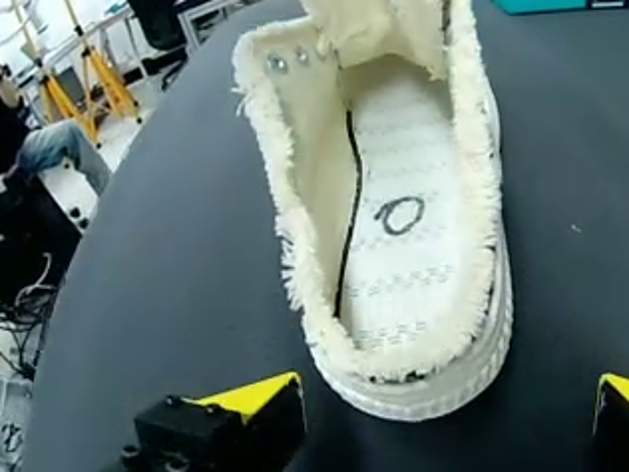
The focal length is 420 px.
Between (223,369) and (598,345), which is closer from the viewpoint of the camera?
(598,345)

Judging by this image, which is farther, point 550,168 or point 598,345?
point 550,168

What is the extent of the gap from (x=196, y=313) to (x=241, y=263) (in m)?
0.036

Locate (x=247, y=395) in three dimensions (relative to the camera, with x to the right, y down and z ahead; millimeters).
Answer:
(-17, 36, 92)

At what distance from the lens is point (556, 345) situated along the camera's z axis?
13.7cm

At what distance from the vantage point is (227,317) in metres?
0.203

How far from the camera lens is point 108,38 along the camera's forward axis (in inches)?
123.28

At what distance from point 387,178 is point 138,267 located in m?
0.168

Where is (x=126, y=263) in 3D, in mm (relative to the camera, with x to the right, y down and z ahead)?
(-128, 19, 260)

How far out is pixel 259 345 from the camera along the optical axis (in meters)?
0.186

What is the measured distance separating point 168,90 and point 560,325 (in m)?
0.456

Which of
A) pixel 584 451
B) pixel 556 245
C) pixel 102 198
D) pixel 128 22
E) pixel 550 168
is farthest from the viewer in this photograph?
pixel 128 22

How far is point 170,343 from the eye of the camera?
205 millimetres

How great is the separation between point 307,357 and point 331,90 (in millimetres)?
123

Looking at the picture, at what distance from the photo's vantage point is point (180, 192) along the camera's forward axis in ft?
0.954

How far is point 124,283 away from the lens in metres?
0.248

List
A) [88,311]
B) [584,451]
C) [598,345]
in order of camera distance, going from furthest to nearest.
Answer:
[88,311]
[598,345]
[584,451]

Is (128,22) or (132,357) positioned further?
(128,22)

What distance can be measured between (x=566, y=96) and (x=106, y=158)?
2.916 m

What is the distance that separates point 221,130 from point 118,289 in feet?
0.502

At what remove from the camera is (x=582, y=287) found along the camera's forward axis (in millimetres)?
147

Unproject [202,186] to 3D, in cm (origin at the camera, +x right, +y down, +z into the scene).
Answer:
(-8.0, -3.3, 28.6)

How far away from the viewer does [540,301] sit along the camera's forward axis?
0.151 meters
